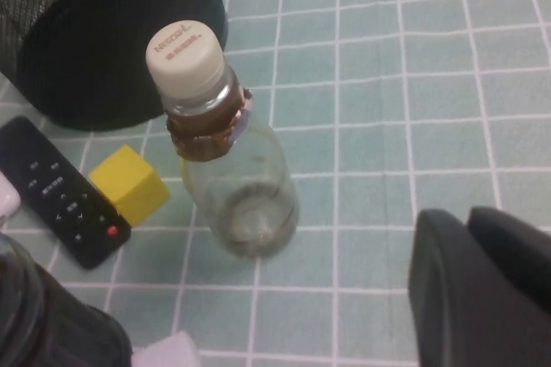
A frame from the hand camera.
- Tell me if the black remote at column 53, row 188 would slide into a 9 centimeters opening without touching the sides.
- yes
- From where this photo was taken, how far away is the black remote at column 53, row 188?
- Roughly 0.424 meters from the viewpoint.
